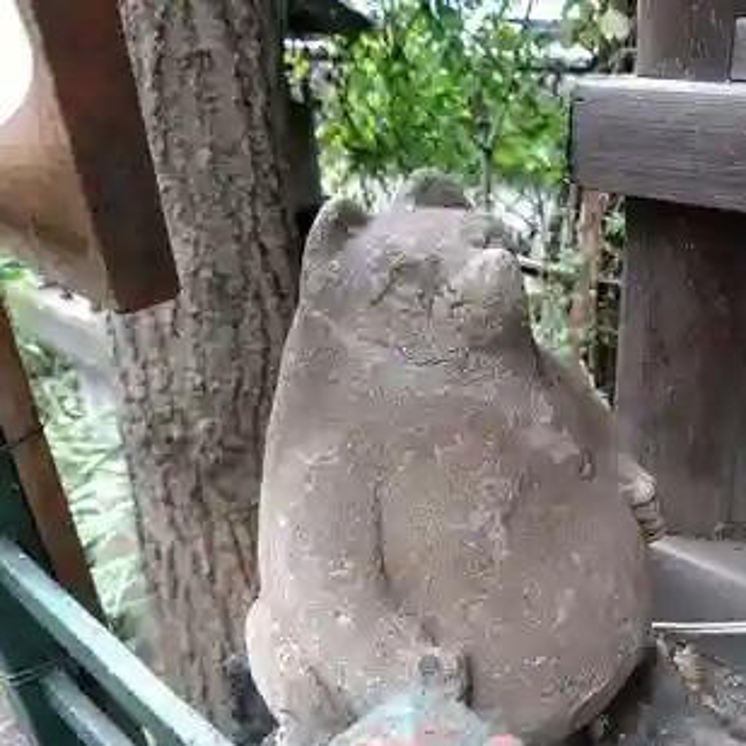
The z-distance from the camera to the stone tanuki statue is 1134 mm.
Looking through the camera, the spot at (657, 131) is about 1507 mm away.
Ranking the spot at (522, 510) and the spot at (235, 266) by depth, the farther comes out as the spot at (235, 266).
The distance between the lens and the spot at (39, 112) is 803 mm.
